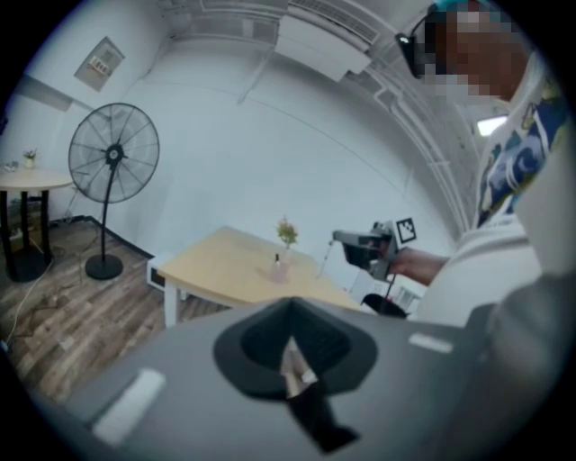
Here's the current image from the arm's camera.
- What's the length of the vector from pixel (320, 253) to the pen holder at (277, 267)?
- 1.04 m
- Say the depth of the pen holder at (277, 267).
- 0.63 m
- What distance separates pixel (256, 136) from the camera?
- 1.22 m
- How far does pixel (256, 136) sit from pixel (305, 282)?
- 1.42 m
